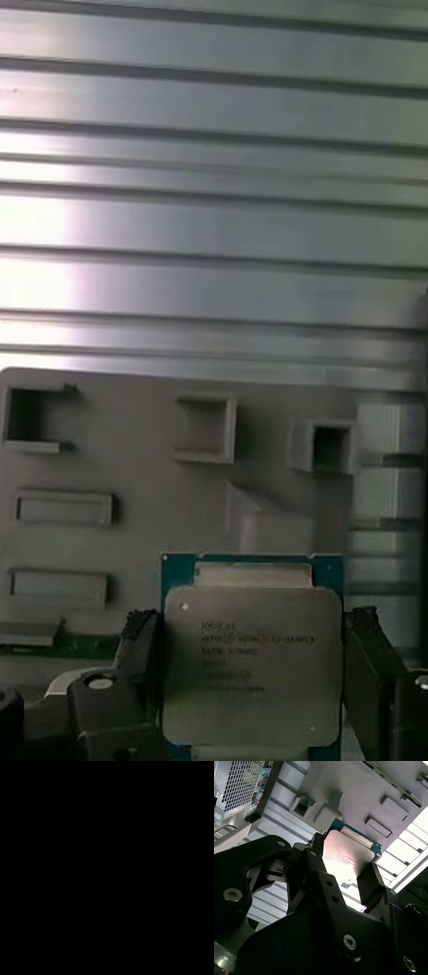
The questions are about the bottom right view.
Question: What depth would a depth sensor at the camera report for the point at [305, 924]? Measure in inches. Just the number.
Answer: 2.9

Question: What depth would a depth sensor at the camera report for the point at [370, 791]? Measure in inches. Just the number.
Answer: 12.6

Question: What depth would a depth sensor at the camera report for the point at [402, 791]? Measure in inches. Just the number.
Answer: 11.7

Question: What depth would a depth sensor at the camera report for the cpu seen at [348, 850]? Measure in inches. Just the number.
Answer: 5.8

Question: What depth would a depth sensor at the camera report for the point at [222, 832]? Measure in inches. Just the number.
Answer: 11.3

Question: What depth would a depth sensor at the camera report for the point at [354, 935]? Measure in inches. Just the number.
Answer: 2.6

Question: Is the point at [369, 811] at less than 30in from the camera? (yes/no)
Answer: yes

